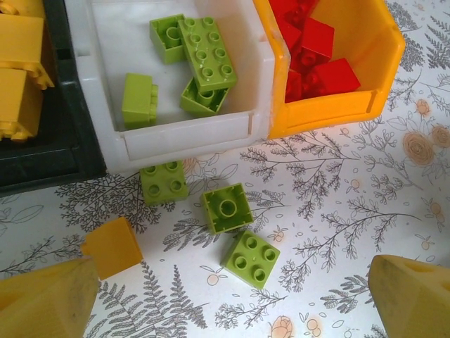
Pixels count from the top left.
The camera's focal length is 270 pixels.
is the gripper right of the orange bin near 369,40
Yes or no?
No

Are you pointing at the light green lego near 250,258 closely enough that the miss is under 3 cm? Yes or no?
No

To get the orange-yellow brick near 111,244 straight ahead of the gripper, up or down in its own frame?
down

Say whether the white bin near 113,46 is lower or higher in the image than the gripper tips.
Higher

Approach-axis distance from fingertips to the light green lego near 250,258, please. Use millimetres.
82

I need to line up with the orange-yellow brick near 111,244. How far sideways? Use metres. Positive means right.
-0.074

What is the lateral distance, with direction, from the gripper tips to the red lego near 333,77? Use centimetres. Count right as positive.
9.4

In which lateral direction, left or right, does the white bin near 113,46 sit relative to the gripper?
left

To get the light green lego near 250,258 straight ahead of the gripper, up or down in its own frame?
down

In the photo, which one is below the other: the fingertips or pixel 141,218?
The fingertips

